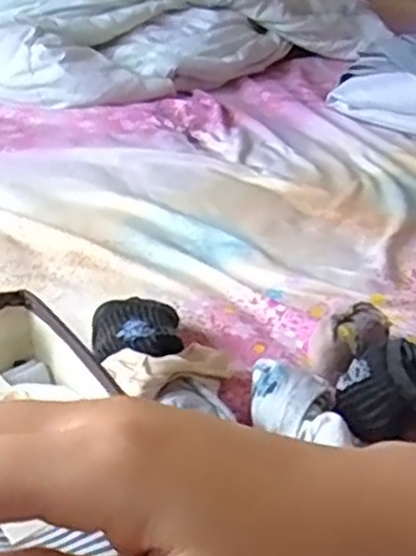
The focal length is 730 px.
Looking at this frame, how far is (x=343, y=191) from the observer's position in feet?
2.778

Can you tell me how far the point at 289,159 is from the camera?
93.0cm

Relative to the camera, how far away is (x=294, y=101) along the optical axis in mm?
1118

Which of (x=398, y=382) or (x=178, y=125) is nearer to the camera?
(x=398, y=382)

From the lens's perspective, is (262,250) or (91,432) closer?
(91,432)

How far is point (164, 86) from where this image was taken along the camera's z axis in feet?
3.588

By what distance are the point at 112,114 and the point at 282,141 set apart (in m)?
0.251

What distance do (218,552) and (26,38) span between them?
1038 mm

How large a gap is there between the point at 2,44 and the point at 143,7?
0.255 metres

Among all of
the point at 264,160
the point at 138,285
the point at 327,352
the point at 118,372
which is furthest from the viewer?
the point at 264,160

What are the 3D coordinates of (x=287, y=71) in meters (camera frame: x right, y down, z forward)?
(0.139, -0.363, 1.262)

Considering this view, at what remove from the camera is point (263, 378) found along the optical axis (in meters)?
0.507

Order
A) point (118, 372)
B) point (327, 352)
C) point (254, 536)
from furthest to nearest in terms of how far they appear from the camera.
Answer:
point (327, 352) > point (118, 372) > point (254, 536)

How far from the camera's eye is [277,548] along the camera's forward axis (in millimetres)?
185

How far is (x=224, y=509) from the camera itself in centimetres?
18.4

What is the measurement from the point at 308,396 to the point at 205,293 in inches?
7.52

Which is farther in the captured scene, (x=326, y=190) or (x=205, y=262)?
(x=326, y=190)

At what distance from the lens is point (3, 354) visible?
0.386 metres

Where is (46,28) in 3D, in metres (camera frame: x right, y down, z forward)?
(-0.257, -0.396, 1.129)

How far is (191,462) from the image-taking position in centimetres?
18.8

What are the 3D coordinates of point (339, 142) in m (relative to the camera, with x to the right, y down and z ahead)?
(0.179, -0.185, 0.984)

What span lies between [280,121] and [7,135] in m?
0.389

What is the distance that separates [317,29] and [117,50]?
383 millimetres
